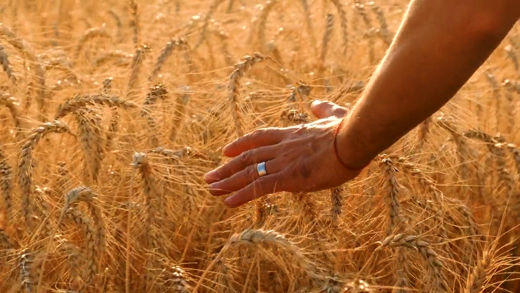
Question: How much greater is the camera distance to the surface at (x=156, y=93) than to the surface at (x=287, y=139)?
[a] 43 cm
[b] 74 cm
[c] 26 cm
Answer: [c] 26 cm

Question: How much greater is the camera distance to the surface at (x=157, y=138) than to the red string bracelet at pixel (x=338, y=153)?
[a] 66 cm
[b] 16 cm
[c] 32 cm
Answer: [c] 32 cm

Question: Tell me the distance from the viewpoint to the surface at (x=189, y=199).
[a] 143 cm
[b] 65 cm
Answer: [a] 143 cm

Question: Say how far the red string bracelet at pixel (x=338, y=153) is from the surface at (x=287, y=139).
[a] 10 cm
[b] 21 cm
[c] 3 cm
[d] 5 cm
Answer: [a] 10 cm

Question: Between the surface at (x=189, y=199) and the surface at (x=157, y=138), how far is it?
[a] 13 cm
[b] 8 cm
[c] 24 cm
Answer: [a] 13 cm

